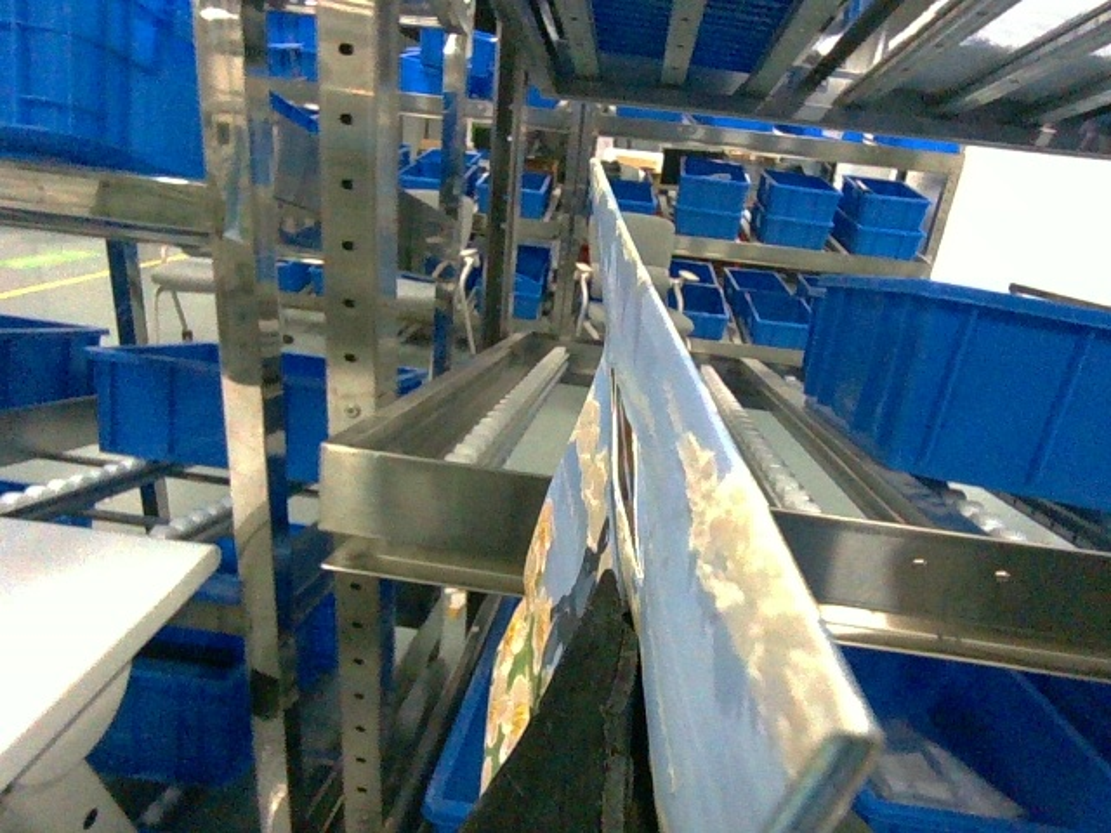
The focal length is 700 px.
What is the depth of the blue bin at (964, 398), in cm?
62.7
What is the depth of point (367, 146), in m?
0.550
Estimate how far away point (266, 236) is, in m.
0.574
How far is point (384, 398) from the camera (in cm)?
64.4
